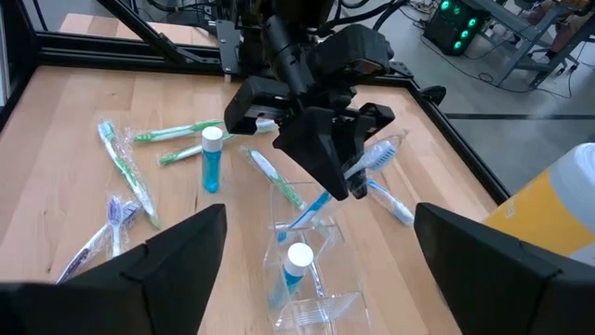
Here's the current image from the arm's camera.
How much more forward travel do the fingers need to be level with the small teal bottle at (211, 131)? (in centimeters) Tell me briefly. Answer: Approx. 23.7 centimeters.
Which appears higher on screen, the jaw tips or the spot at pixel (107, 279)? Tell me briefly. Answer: In the picture, the jaw tips appear higher than the spot at pixel (107, 279).
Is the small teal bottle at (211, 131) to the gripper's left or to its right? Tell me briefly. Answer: Left, judging by the image.
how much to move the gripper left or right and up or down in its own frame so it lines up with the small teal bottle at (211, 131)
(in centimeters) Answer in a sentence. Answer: Move 10.7 centimeters to the left and 2.8 centimeters down.
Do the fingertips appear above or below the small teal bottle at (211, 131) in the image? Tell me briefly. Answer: The fingertips appear below the small teal bottle at (211, 131) in the image.
